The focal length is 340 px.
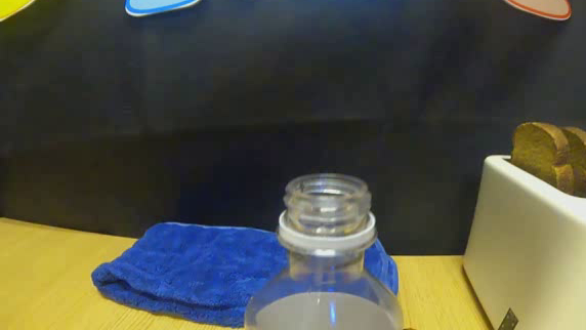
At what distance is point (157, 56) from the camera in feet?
1.189

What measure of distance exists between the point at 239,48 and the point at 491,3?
0.330 metres

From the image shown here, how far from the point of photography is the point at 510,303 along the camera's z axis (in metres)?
0.207

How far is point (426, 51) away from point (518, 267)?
0.935 ft

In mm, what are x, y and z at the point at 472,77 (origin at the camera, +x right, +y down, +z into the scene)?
(218, -130, 344)

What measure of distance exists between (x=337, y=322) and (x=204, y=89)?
0.347m

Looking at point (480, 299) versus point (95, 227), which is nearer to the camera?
point (480, 299)

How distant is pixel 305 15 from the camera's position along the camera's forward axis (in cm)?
34.2

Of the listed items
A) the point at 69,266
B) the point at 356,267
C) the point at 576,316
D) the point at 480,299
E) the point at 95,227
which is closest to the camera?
the point at 356,267

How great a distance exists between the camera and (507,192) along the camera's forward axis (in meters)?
0.254

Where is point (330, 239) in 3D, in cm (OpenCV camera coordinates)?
(1.0, 2.2, 8.2)

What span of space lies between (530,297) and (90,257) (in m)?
0.521

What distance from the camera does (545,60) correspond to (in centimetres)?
32.4

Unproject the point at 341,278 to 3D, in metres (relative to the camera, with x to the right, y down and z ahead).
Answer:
(0.014, 0.036, 0.087)

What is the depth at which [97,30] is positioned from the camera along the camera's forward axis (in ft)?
1.170

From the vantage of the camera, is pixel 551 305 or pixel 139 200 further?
pixel 139 200

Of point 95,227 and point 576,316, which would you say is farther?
point 95,227

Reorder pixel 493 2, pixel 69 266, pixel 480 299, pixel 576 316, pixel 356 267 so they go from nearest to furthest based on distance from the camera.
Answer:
pixel 356 267 < pixel 576 316 < pixel 480 299 < pixel 493 2 < pixel 69 266

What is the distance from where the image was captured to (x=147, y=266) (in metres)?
0.312

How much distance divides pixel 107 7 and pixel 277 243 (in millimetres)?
439

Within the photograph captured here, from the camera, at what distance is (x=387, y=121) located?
1.207 feet

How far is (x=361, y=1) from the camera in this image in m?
0.333

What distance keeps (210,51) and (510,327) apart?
0.448 metres
